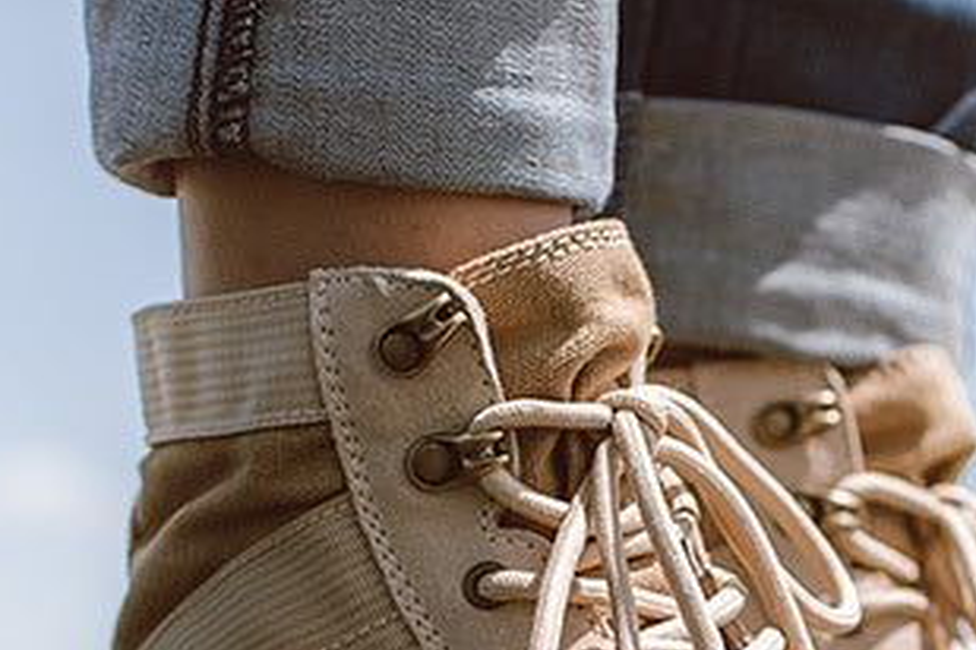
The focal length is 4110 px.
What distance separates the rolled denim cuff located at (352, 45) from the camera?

84.7 cm, roughly.

